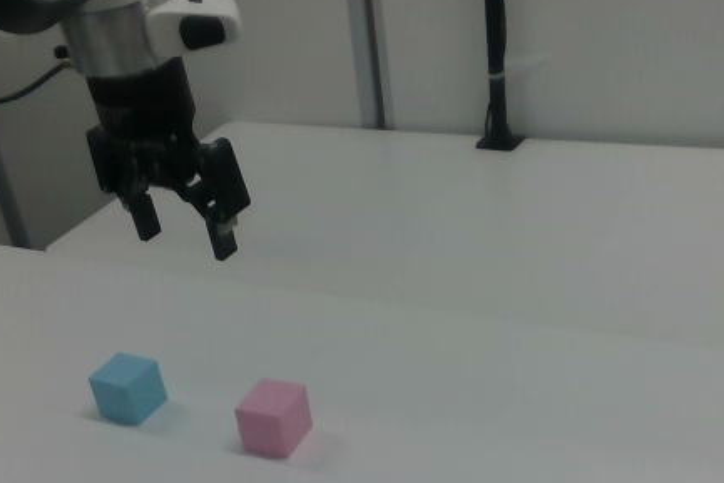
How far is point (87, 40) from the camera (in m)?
0.73
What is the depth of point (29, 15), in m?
0.65
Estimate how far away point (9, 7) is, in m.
0.64
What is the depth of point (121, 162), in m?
0.87
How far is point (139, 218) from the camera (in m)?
0.88
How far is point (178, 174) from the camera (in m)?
0.81
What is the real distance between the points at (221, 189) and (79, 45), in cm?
14.6
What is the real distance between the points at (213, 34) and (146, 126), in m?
0.09
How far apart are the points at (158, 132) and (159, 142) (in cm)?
2.3
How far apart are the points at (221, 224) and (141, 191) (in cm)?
10.2
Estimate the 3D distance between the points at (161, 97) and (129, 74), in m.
0.03
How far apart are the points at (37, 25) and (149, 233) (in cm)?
25.9
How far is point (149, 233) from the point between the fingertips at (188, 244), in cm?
4.3
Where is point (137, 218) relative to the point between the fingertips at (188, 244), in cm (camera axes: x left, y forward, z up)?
4.4, 0.4, 2.4
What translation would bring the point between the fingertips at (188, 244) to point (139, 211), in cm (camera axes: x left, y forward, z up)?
4.3, 0.4, 2.9
